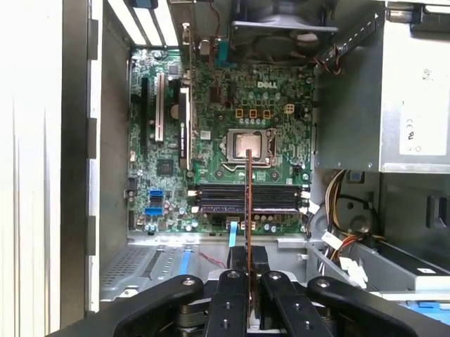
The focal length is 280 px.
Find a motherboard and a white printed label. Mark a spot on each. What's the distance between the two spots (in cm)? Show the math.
Motherboard: pixel (211, 111), depth ~ 37.4 cm
White printed label: pixel (420, 106), depth ~ 24.1 cm
Offset across the image ~ 19.0 cm
Depth offset = 37.4 - 24.1 = 13.3 cm
Distance = sqrt(offset across the image**2 + depth offset**2) = sqrt(19.0**2 + 13.3**2) = 23.2 cm
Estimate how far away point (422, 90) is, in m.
0.240
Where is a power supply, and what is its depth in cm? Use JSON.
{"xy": [352, 98], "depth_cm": 29.0}
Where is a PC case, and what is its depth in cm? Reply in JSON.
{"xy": [78, 176], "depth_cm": 21.5}
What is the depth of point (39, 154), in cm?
37.3
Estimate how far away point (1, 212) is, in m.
0.374
